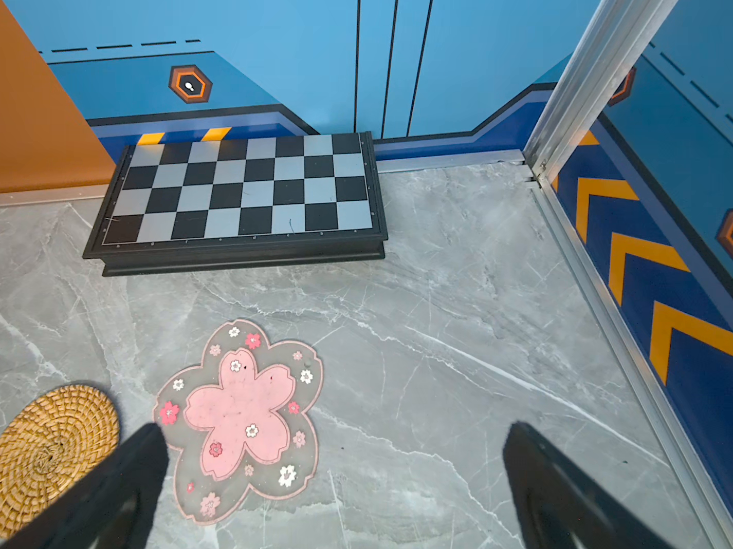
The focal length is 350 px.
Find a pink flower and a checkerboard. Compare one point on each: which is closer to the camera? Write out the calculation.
Pink flower: at (169, 413), depth ≈ 31.0 cm
Checkerboard: at (286, 184), depth ≈ 40.1 cm
Compare the depths: 31.0 < 40.1
Answer: pink flower
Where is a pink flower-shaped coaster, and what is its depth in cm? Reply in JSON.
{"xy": [231, 407], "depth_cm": 31.1}
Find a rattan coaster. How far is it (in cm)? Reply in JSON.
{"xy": [63, 433], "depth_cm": 30.0}
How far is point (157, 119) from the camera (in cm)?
41.9
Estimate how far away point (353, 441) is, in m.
0.297
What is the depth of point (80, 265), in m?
0.395
